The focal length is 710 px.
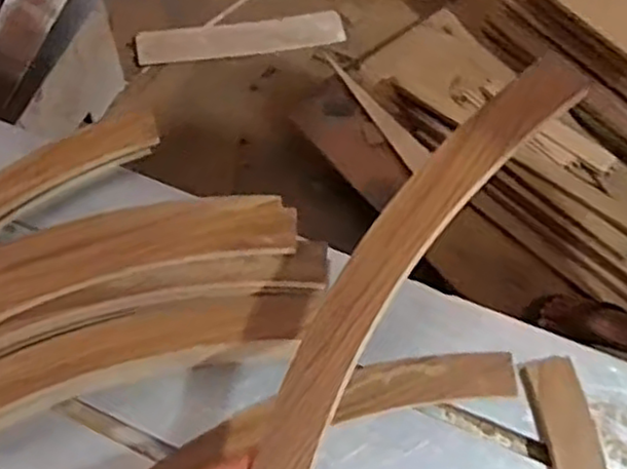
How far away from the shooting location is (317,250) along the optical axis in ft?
2.304

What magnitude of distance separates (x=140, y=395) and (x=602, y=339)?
3.586 ft

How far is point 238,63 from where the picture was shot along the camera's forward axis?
2.058 metres

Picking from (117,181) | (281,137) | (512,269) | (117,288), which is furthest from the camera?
(281,137)

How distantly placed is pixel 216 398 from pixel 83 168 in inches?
12.12

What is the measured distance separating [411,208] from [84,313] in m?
0.319

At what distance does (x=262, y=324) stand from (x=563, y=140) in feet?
4.188

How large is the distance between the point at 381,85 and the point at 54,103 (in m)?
0.842

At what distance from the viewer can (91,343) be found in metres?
0.658

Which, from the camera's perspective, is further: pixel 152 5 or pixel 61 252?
pixel 152 5

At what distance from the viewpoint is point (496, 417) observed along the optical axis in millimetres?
728

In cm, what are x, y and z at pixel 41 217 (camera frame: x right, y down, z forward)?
(-31.6, -2.0, 80.1)

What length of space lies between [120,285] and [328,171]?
128.3cm

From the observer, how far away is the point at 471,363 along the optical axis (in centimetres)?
73.2

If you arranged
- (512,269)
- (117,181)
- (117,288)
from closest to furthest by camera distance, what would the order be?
(117,288), (117,181), (512,269)

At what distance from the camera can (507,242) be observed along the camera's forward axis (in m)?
1.649

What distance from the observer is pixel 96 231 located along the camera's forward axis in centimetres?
68.8

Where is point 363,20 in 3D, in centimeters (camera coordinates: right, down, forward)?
(14.2, -62.8, 210.5)

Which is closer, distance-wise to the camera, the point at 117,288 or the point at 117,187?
the point at 117,288

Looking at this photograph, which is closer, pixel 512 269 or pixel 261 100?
pixel 512 269

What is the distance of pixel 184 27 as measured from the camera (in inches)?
83.95

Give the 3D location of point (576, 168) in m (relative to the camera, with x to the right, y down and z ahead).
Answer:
(0.609, -0.155, 1.751)

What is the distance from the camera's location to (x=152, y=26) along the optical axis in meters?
2.085
